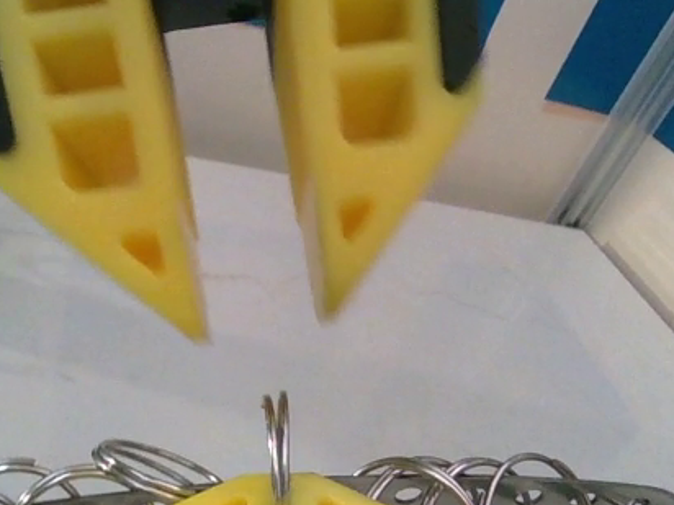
> depth from camera for the point at (362, 357)
A) 99.7 centimetres
B) 25.2 centimetres
C) 12.6 centimetres
D) 50.1 centimetres
D
> Please identify which of the point at (290, 422) and the point at (480, 383) is nearest the camera.
A) the point at (480, 383)
B) the point at (290, 422)
B
> Depth to the point at (373, 43), please.
A) 6.1 centimetres
B) 15.1 centimetres
C) 3.9 centimetres
D) 9.6 centimetres
D
> Estimate depth: the point at (184, 350).
A) 71.0 centimetres
B) 43.9 centimetres
B
> 14 centimetres: is the point at (141, 165) farther than that from the camera?
A) No
B) Yes
A
